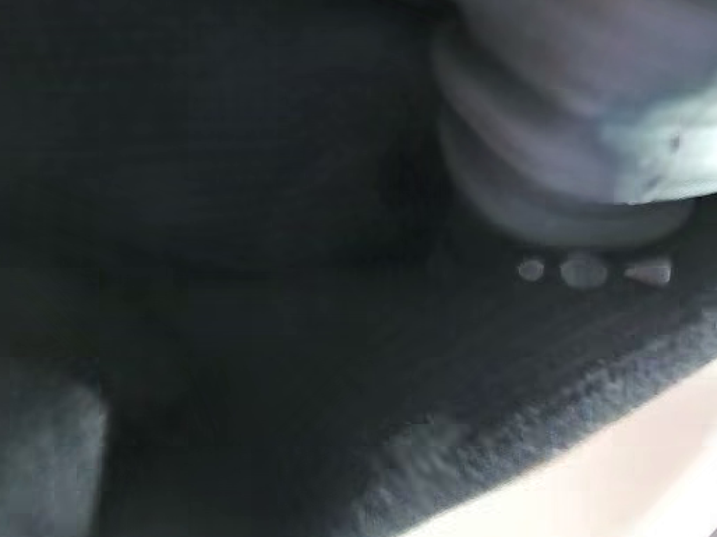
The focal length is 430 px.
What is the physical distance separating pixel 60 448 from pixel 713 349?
0.276 ft

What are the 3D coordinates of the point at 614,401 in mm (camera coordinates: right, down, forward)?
(31, 16, 53)

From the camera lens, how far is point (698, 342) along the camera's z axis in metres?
0.054

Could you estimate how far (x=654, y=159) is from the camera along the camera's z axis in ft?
0.194

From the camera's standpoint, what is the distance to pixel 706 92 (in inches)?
2.13

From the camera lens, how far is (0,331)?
0.072 meters

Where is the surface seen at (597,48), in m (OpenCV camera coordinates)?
(0.030, -0.028, 0.054)

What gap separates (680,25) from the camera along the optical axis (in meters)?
0.050

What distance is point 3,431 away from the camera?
0.056 m

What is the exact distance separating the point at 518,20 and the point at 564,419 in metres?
0.052

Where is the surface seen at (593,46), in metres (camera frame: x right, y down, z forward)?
(0.029, -0.028, 0.054)

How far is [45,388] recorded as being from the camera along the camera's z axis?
0.061 metres

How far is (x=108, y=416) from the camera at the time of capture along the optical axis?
0.225 feet

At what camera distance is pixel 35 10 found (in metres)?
0.072

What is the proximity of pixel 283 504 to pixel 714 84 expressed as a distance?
0.075 meters

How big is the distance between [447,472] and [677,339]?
0.110ft
